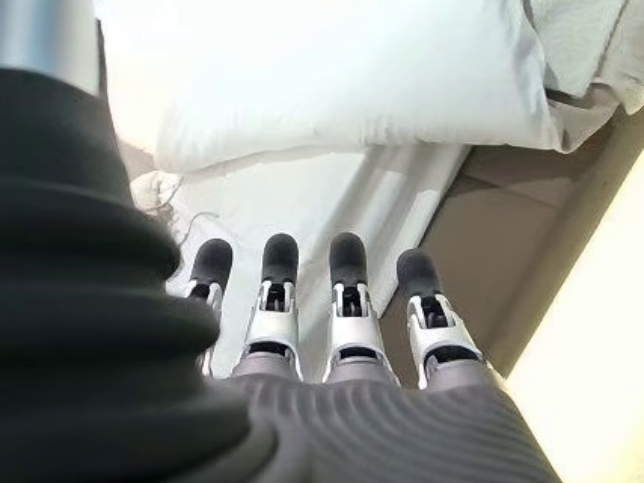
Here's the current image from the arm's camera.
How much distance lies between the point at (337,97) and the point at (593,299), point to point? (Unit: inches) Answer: roughly 18.7 in
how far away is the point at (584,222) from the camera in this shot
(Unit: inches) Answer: 24.5 in from the camera.
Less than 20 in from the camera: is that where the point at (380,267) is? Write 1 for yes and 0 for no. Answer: 0
